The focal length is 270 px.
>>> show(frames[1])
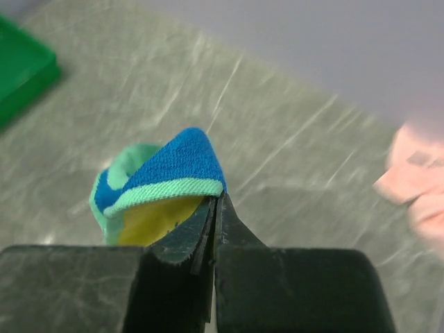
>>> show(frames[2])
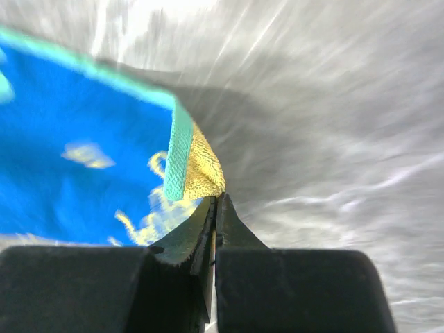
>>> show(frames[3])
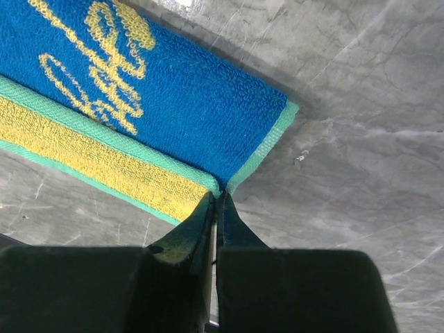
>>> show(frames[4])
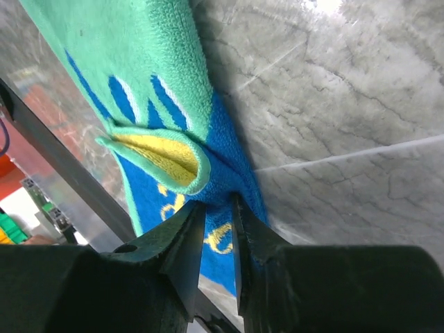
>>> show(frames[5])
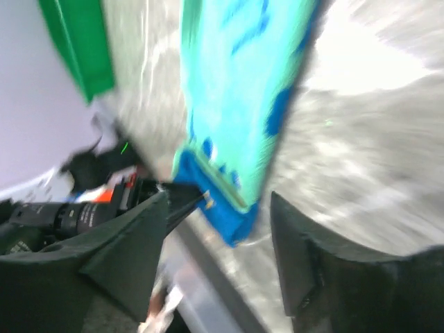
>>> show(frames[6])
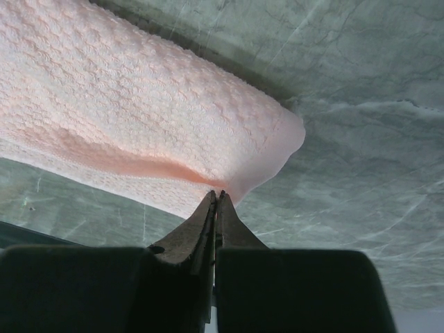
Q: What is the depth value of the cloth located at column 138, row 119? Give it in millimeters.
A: 139mm
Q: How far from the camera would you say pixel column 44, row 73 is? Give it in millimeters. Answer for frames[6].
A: 128mm
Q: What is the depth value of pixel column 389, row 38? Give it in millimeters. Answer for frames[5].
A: 130mm
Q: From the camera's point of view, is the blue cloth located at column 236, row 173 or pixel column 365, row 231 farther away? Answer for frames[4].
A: The blue cloth located at column 236, row 173
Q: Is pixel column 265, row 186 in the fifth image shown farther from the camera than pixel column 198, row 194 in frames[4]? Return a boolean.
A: True
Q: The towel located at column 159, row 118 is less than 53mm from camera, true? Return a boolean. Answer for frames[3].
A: False
